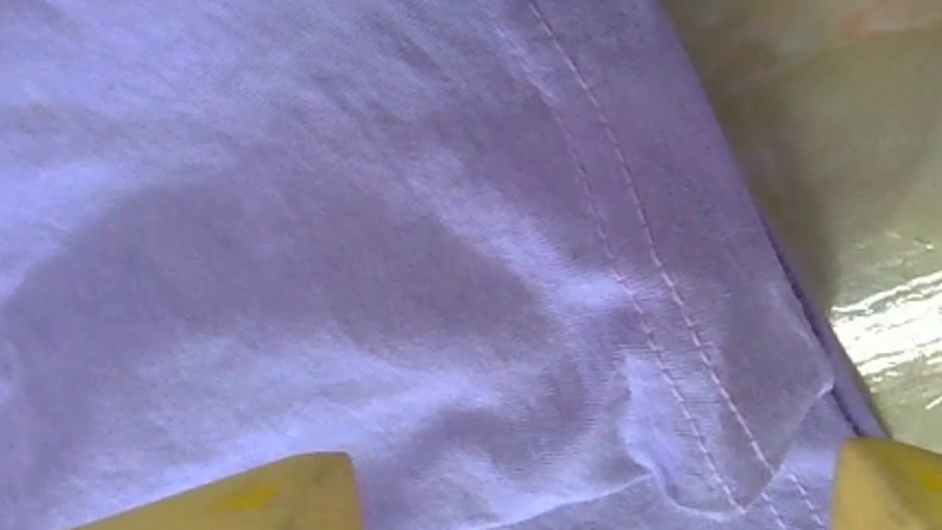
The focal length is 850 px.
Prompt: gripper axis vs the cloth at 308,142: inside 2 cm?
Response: no

